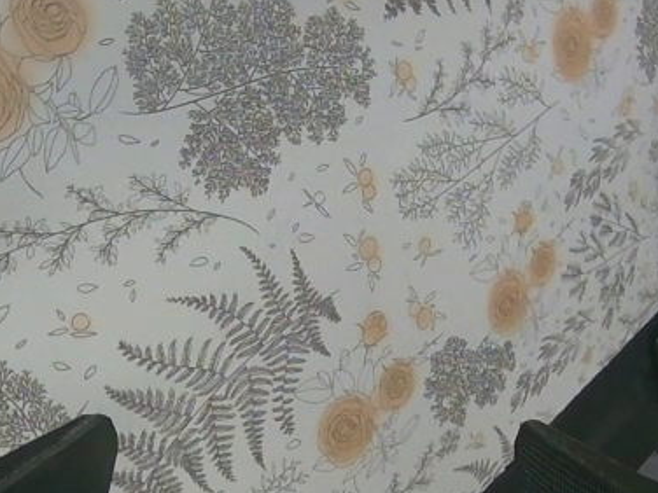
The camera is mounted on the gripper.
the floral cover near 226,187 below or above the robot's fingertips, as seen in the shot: above
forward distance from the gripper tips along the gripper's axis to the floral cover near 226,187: 17.1 cm
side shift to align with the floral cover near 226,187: left: 3.9 cm
